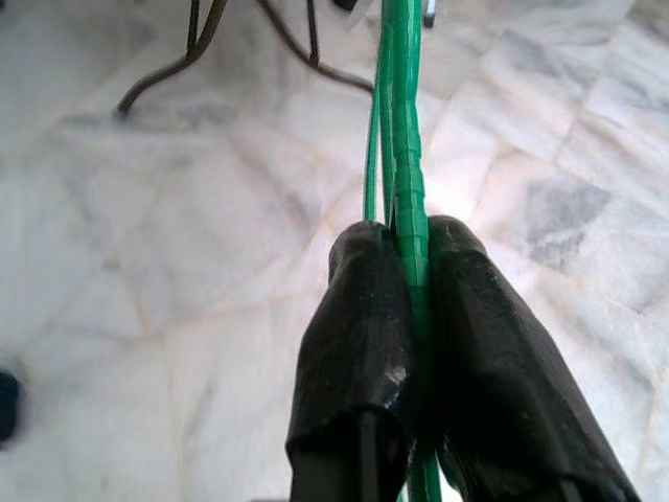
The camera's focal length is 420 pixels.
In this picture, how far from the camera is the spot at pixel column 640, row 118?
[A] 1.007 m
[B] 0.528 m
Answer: [A]
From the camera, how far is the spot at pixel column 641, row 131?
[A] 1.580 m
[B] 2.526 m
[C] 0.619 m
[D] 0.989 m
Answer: [D]
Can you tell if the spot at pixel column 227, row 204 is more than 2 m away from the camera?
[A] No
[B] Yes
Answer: [A]
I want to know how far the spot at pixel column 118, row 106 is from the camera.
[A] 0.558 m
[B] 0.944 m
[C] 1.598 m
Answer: [B]
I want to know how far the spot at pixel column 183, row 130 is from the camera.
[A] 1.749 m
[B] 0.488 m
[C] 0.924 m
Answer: [C]
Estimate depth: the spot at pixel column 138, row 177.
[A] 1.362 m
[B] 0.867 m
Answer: [B]
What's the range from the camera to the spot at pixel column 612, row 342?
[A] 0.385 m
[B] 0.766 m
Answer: [B]
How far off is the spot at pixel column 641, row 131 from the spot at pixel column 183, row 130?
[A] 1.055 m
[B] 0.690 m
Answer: [A]
